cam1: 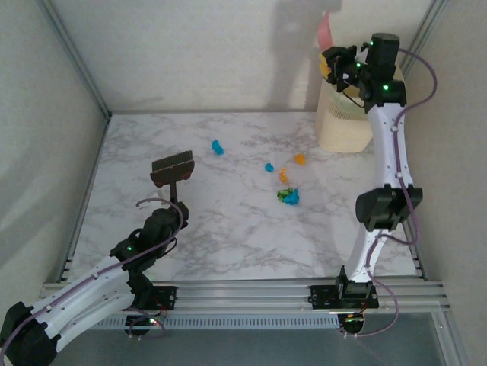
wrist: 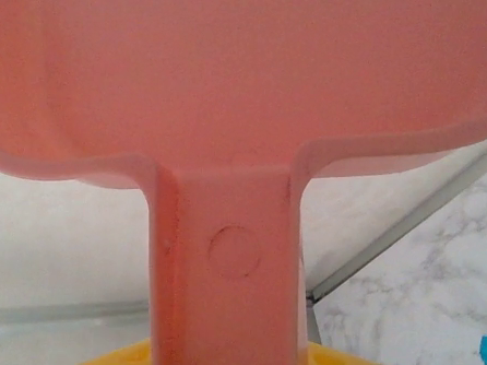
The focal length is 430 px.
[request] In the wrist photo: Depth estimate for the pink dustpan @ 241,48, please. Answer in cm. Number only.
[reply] 11.0
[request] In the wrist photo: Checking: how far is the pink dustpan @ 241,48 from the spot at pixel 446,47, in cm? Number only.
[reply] 4.9
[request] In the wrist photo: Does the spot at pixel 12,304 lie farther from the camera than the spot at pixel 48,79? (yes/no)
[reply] Yes.
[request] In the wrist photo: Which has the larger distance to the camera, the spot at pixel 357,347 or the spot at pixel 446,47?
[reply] spot at pixel 357,347
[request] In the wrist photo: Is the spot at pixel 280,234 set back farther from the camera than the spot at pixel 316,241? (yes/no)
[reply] No.
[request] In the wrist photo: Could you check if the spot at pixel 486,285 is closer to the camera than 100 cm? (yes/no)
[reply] Yes.
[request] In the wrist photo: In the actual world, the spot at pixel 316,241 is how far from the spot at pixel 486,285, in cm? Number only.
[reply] 24.9
